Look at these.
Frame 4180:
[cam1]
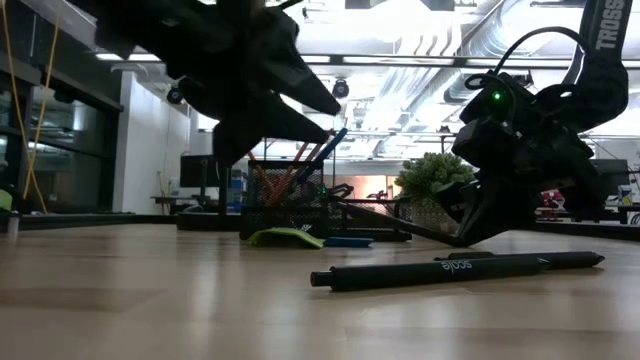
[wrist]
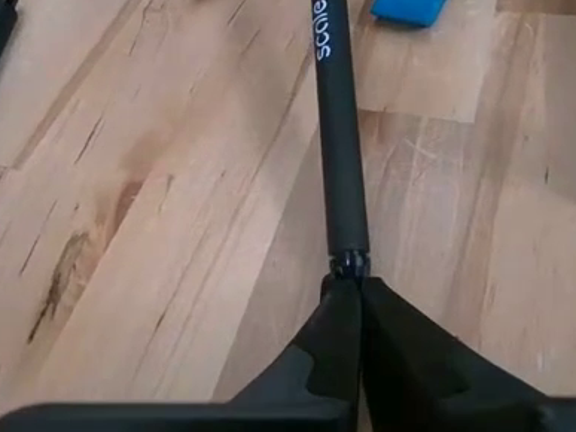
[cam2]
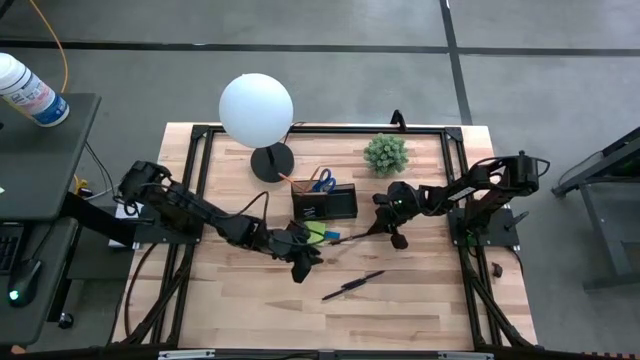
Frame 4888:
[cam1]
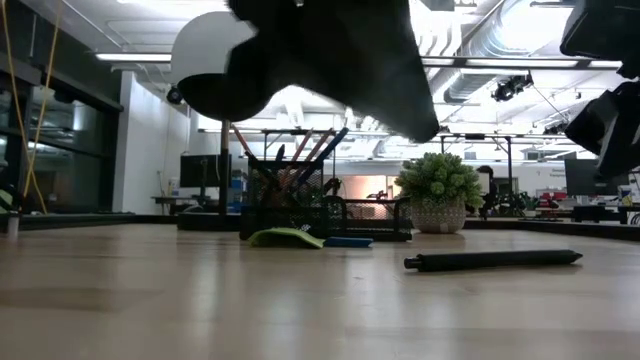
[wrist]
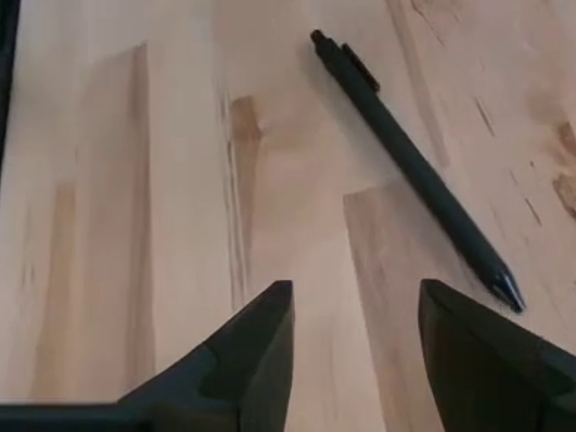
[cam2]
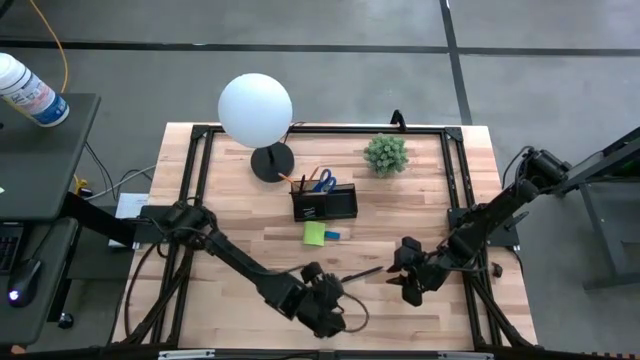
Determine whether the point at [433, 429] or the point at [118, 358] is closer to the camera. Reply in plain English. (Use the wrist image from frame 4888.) That would be the point at [433, 429].
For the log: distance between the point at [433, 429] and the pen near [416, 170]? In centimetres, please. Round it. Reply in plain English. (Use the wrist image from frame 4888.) About 9 centimetres apart.
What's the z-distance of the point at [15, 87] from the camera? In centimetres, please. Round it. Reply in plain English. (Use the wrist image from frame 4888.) Its depth is about 29 centimetres.
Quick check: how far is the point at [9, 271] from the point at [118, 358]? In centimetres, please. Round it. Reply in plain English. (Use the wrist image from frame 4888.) It comes to 8 centimetres.
